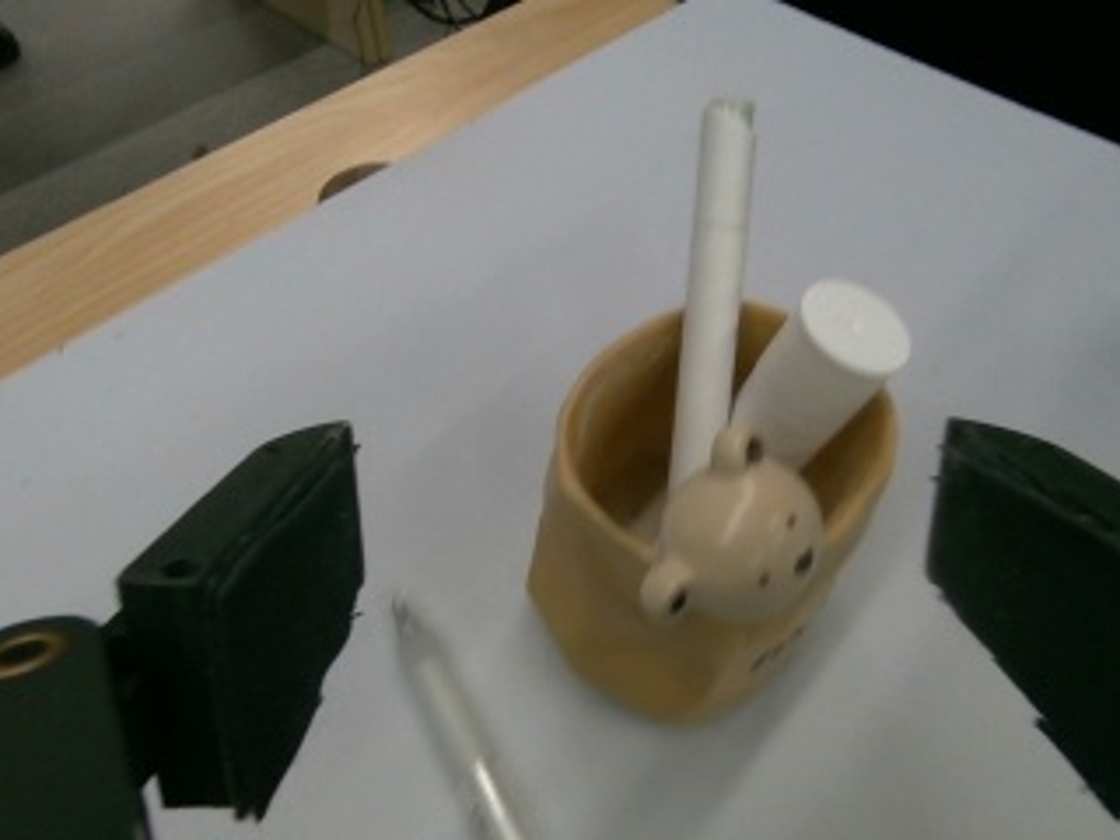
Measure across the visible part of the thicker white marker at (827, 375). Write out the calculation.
Physical span ≈ 2.3 cm
Endpoints: (777, 334), (863, 405)
Apparent span = √((863 - 777)² + (405 - 334)²) = 112 px
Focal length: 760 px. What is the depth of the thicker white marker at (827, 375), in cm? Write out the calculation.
Depth = focal length × physical span / apparent span = 760 × 2.3 / 112 = 15.6 cm
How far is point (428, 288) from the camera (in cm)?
29.6
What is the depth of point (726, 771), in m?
0.195
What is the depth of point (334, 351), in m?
0.277
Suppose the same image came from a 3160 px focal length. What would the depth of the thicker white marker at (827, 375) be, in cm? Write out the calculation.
Depth = focal length × physical span / apparent span = 3160 × 2.3 / 112 = 64.9 cm
